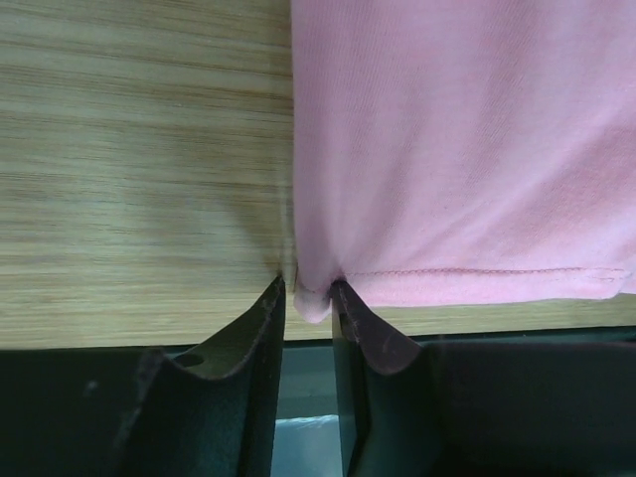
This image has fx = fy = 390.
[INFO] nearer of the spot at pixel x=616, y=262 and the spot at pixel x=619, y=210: The spot at pixel x=619, y=210
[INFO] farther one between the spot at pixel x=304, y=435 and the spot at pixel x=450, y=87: The spot at pixel x=304, y=435
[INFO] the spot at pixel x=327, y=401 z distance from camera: 252 millimetres
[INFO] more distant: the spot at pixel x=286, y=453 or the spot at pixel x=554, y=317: The spot at pixel x=286, y=453
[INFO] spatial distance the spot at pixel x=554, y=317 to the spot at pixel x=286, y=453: 253 millimetres
